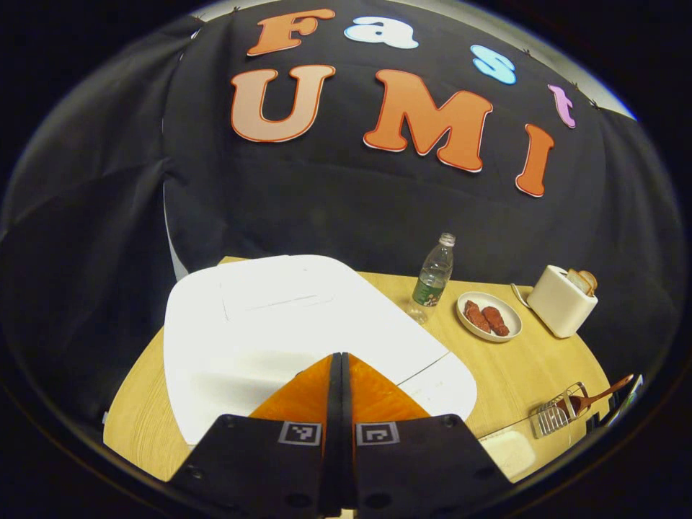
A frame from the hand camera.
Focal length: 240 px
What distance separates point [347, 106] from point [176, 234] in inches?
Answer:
29.6 inches.
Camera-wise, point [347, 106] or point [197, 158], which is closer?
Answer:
Point [347, 106].
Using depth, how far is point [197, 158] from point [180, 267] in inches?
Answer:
19.9 inches.
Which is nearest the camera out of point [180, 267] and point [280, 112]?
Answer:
Point [280, 112].
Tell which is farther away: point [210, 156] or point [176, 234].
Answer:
Point [176, 234].
